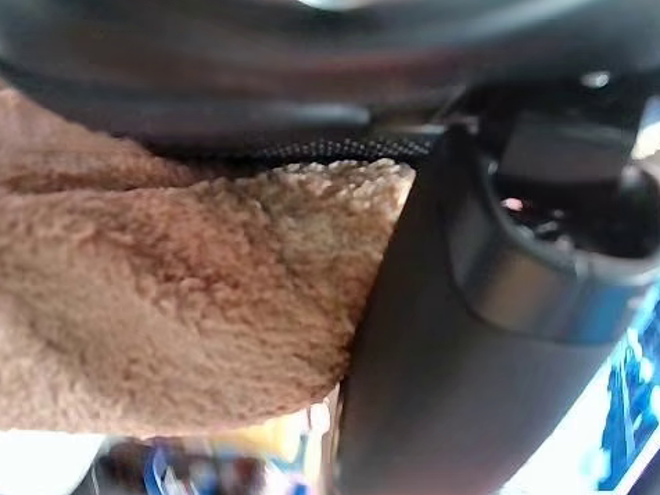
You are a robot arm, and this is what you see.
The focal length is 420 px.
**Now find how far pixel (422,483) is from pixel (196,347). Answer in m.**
roughly 0.051 meters

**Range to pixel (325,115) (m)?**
roughly 0.066 meters

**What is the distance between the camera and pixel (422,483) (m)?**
roughly 0.077 meters

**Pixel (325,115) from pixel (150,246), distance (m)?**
roughly 0.040 meters

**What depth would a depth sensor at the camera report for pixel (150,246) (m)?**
roughly 0.077 meters

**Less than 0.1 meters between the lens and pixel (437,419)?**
yes

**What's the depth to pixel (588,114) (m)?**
roughly 0.057 meters

